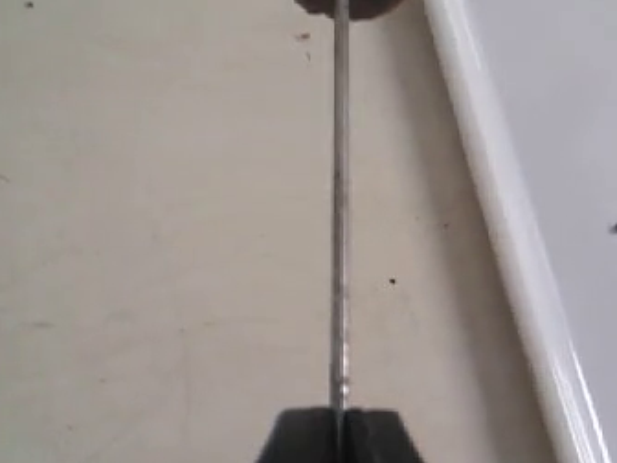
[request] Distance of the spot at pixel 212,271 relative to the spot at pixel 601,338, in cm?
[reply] Around 11.5 centimeters, point to point.
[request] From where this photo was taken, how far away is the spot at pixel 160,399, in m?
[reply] Roughly 0.238 meters.
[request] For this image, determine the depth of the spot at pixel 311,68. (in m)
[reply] Maybe 0.288 meters.
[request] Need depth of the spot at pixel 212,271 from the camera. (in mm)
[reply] The depth is 255 millimeters.
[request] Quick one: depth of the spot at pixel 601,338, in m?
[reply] Looks like 0.264 meters.
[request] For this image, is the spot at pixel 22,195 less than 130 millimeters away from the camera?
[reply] no
